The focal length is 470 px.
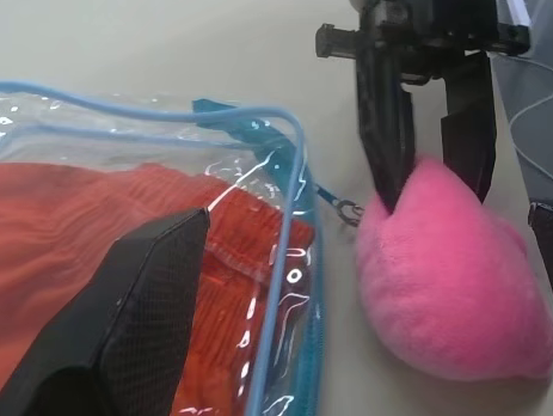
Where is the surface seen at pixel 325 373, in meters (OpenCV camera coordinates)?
(0.020, 0.067, 0.193)

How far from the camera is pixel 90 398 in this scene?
2.35 inches

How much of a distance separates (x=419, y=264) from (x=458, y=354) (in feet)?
0.101

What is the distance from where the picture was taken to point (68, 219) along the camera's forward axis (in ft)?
0.714

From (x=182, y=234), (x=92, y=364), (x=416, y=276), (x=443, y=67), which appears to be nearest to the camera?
(x=92, y=364)

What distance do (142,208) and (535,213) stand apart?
171mm

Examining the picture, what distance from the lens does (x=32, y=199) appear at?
22.4 cm

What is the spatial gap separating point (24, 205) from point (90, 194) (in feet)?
0.092

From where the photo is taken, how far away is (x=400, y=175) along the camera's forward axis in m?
0.181

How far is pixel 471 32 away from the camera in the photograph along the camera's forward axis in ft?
0.613

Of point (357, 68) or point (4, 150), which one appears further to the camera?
point (4, 150)

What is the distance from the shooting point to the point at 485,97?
20.8 centimetres

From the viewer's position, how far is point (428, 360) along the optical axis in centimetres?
15.4

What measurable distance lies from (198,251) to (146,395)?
32 mm

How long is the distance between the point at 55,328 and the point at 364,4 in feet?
0.628

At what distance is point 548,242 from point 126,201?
0.183 m

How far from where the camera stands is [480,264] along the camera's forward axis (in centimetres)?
15.1

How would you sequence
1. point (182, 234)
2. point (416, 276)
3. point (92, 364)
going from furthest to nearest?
point (416, 276)
point (182, 234)
point (92, 364)

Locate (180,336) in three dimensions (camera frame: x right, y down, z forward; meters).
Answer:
(-0.016, 0.022, 0.084)

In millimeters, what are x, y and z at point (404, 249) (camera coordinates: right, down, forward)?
(45, 14, 163)

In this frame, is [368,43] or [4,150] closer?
[368,43]

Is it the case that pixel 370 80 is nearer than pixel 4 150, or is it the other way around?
pixel 370 80

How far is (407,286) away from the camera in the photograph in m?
0.156
